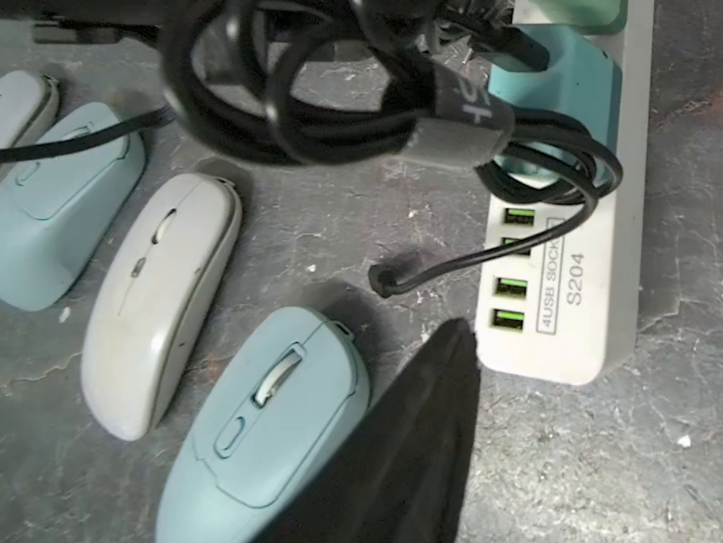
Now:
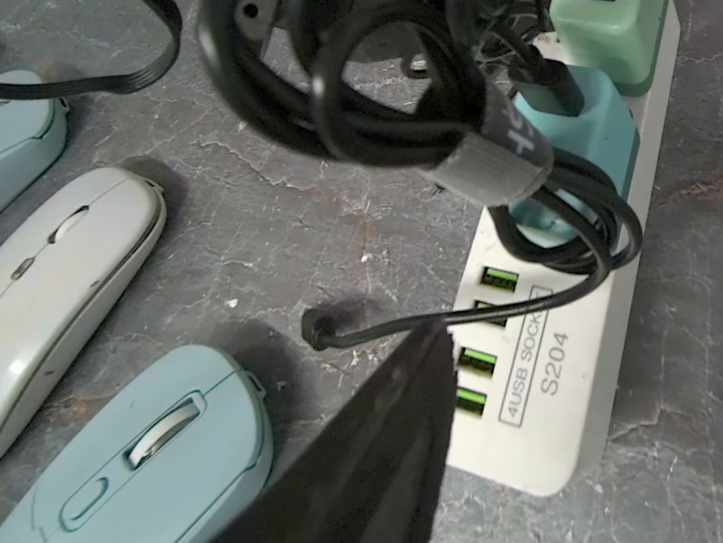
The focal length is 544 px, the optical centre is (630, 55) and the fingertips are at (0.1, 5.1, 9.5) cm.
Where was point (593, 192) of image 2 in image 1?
[564, 139]
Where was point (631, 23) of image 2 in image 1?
out of view
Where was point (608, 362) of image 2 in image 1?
[624, 270]
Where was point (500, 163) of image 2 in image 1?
[461, 135]
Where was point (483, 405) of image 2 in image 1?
[522, 321]
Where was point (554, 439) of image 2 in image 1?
[584, 340]
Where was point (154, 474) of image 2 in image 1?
[277, 409]
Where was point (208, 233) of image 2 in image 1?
[279, 213]
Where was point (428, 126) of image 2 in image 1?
[388, 119]
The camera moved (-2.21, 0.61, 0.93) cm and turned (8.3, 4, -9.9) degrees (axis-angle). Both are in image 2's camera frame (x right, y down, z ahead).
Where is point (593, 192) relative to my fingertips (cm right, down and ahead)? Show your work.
Same point in image 1: (564, 139)
Lens distortion: small
With the camera's turn undone = (564, 139) rotated by (-8.3, -4, 9.9) degrees = (501, 207)
Disparity in x = 501 - 593 = -92 px
Pixels from centre = 501 - 630 = -129 px
Depth = (focal length × move right - pixels from centre × move ahead) / disparity = (544 × (-2.21) - (-129) × 0.93) / (-92) = (-1202.24 - (-119.97)) / (-92) = -1082.27 / (-92) = 11.8 cm
Right of the camera = (x - centre x) × depth / focal length = (593 - 630) × 11.8 / 544 = -0.8 cm
Down from the camera = (y - centre y) × depth / focal length = (192 - 55) × 11.8 / 544 = 3.0 cm
From the fingertips = (right, down, depth) - fingertips = (-0.8, 3.0, 11.8) - (0.1, 5.1, 9.5) = (-0.9, -2.1, 2.3) cm
Between the fingers? no
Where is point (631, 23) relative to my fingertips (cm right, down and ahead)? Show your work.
Same point in image 1: out of view, so can't triangulate
Estimated depth ≈ 14.9 cm
Right of the camera = (x - centre x) × depth / focal length = (631 - 630) × 14.9 / 544 = 0.0 cm
Down from the camera = (y - centre y) × depth / focal length = (23 - 55) × 14.9 / 544 = -0.9 cm
From the fingertips = (right, down, depth) - fingertips = (0.0, -0.9, 14.9) - (0.1, 5.1, 9.5) = (-0.1, -6.0, 5.4) cm
Between the fingers? no
